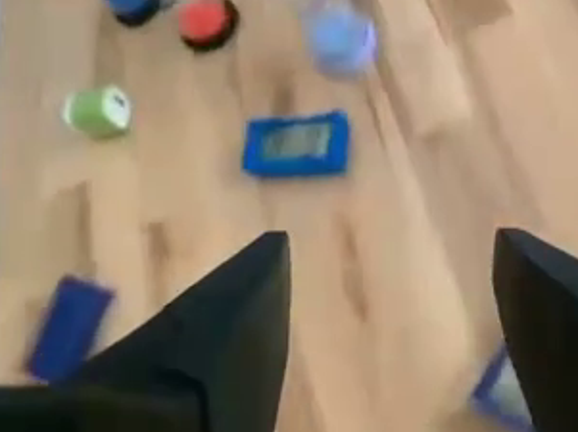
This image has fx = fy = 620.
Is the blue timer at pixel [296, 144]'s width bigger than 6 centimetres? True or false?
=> false
